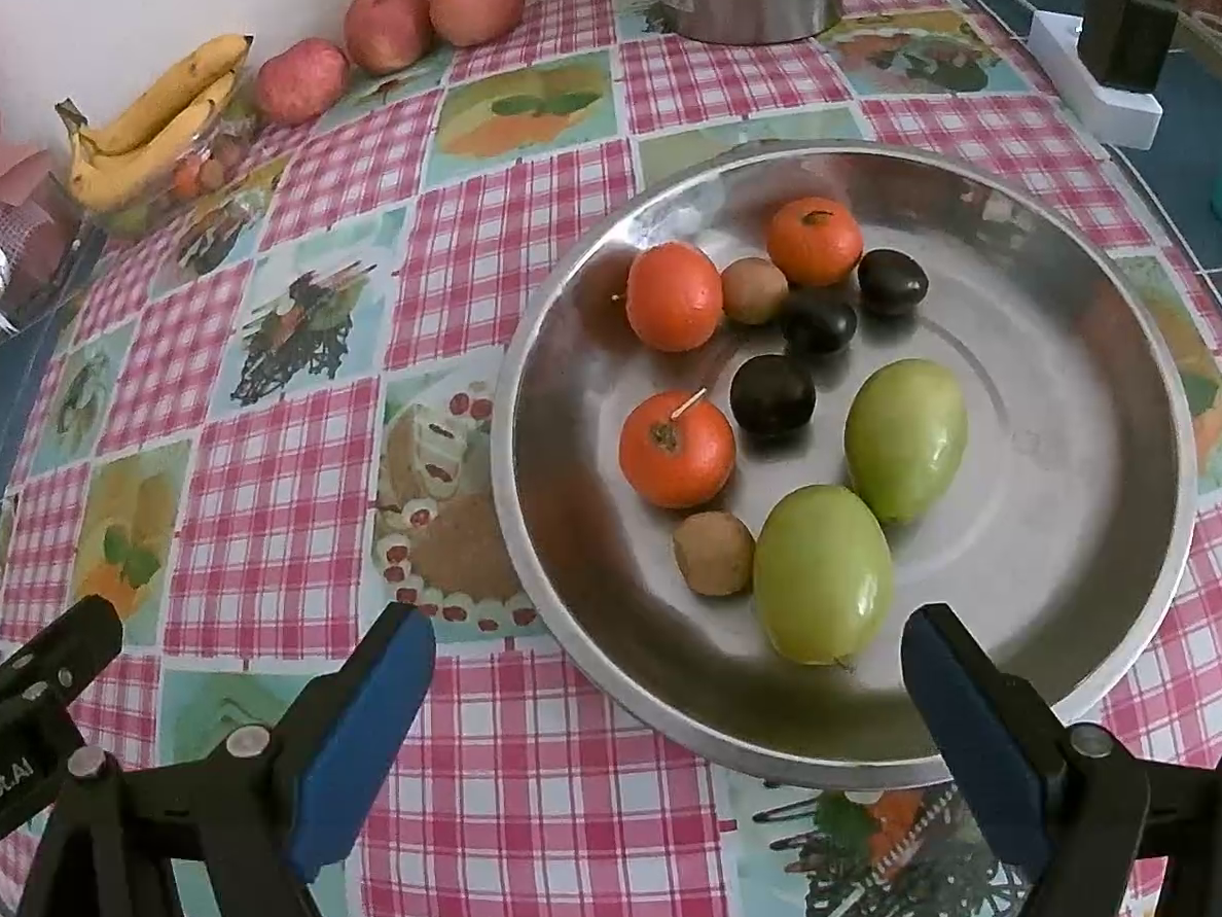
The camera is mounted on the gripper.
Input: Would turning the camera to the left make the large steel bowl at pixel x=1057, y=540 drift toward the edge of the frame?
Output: Yes.
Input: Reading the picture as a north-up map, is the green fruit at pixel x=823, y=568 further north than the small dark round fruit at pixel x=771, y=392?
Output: No.
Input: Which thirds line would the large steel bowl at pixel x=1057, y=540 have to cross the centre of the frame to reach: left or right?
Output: Left.
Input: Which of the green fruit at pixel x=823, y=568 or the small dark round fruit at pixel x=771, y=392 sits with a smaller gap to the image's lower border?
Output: The green fruit.
